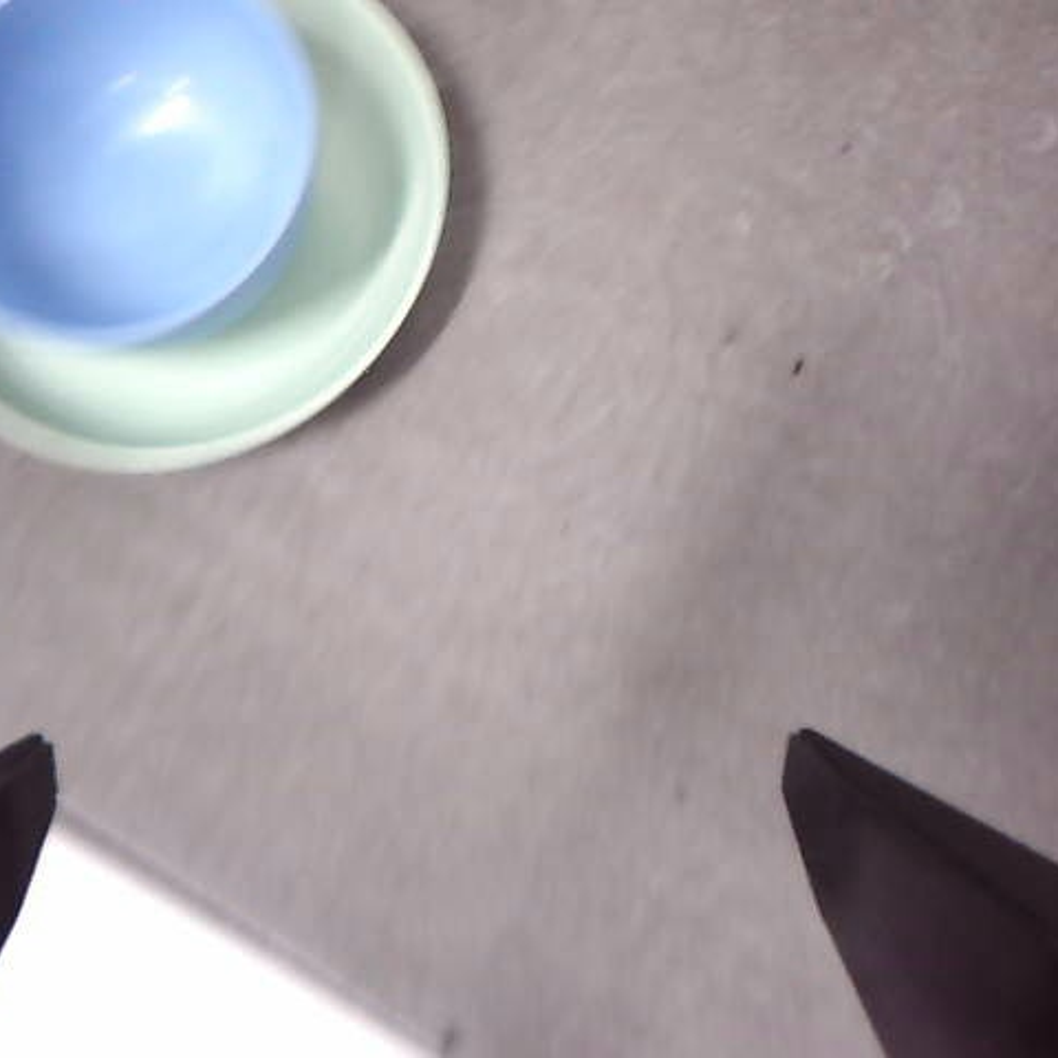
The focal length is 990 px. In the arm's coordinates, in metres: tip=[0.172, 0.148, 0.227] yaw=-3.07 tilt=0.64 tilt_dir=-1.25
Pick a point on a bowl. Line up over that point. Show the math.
Bowl: pixel (109, 162)
Where the gripper would land: (533, 772)
Gap right in the picture ≈ -0.150 m
Gap up in the picture ≈ 0.218 m
Picture right, in the arm's axes = (cos(yaw), sin(yaw)) = (cos(-3.07), sin(-3.07)) = (-0.997, -0.072)
Picture up, in the arm's axes = (-sin(yaw), cos(yaw)) = (0.072, -0.997)
Move = gap right × picture right + gap up × picture up = -0.150 × (-0.997, -0.072) + 0.218 × (0.072, -0.997) = (0.165, -0.207) m
Goal = tip + move = (0.172, 0.148) + (0.165, -0.207) = (0.337, -0.059) m
Length of the move = √(0.165² + (-0.207)²) = 0.265 m
Lined up before moving (within 0.02 m)? 0.265 ≥ 0.02, so no
